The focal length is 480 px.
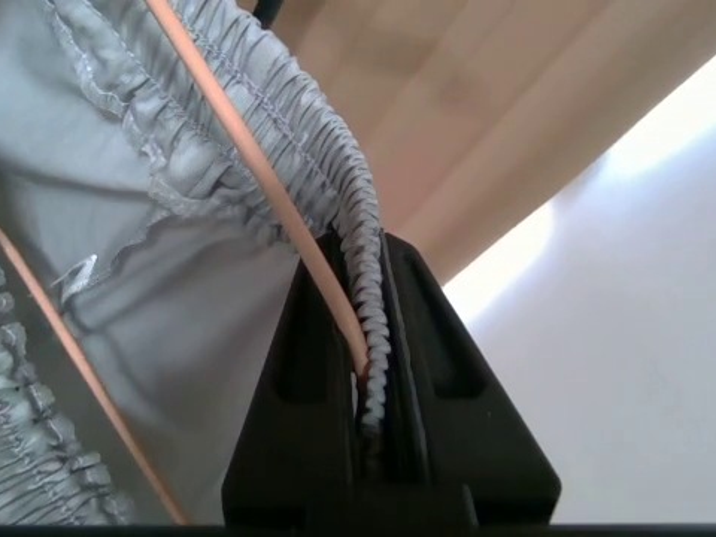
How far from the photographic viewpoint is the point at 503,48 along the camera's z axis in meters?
0.783

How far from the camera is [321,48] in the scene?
74.3 centimetres

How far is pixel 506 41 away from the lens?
775 millimetres

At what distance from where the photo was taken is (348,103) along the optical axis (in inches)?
32.77
